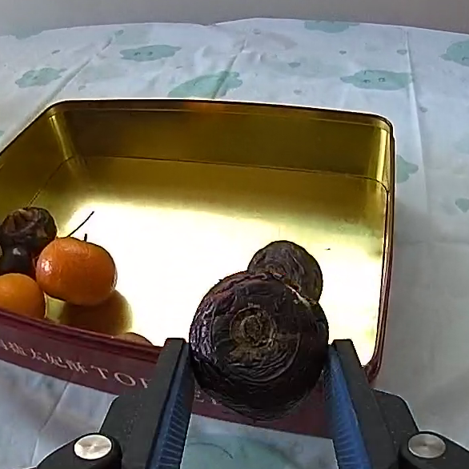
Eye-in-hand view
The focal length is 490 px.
If a sideways scanning beam hits the dark shrivelled fruit at 258,339 after the orange at 13,292, is it travelling toward the right or left?
a) left
b) right
b
If the wrist camera rolled 180 degrees about its lens axis, on which side of the dark shrivelled fruit at 258,339 would the orange at 13,292 appear, left or right?
a) left
b) right
b
A robot ignoring depth compares the image sizes of the dark shrivelled fruit at 258,339 and the orange at 13,292. Would it overestimate or underestimate the true size of the dark shrivelled fruit at 258,339 relative to the orange at 13,292?
a) underestimate
b) overestimate
b
With only the camera's flash lighting them and equally reflective surfaces, which should I tell someone will look brighter, the orange at 13,292 or the dark shrivelled fruit at 258,339?
a) the dark shrivelled fruit
b) the orange
a
